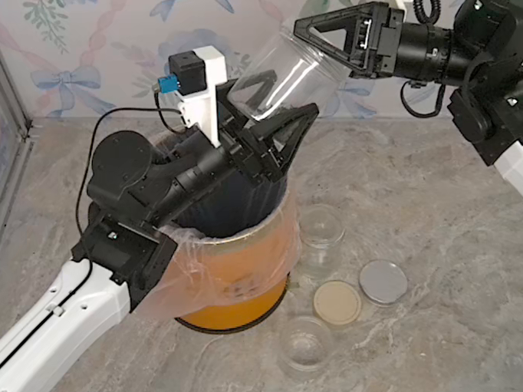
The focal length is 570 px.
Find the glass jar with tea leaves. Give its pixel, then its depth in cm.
(320, 226), 93.7 cm
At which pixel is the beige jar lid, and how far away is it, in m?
(335, 302), 0.958 m
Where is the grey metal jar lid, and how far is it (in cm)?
(379, 281), 99.2 cm
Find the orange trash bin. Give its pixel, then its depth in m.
(243, 283), 0.822 m
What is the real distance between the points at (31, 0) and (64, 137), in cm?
29.0
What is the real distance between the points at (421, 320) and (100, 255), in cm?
60.6
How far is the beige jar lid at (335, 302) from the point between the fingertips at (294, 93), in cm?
46.5
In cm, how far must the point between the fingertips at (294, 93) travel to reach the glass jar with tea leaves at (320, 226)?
37.2
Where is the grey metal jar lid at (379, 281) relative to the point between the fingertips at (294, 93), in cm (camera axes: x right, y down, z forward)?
16.9, 26.8, 38.2
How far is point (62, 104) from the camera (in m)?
1.240
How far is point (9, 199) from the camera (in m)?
1.136
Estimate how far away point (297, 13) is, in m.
1.068
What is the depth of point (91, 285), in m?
0.519
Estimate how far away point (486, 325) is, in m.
0.947
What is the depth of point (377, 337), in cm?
93.3
